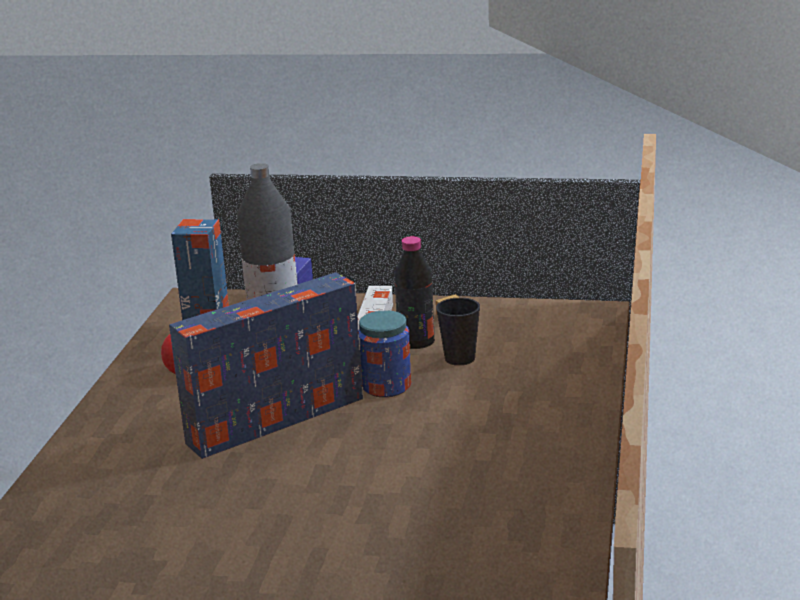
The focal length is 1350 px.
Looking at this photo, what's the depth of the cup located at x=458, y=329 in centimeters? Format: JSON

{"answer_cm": 215}

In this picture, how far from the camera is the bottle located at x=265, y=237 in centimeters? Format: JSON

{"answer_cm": 219}

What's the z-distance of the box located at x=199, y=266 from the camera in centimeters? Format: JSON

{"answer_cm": 226}

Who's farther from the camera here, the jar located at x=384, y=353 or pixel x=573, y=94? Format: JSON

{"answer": "pixel x=573, y=94"}

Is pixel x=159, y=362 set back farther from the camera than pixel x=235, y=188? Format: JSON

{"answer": false}

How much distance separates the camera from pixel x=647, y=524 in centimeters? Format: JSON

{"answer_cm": 292}

